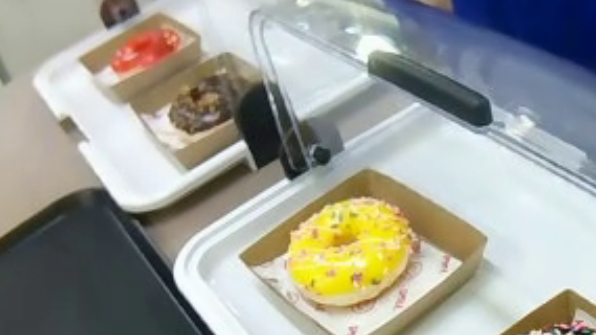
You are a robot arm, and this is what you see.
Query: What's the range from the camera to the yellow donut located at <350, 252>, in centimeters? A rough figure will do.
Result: The depth is 53 centimeters.
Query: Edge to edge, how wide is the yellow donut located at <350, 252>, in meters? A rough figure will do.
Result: Roughly 0.09 meters.
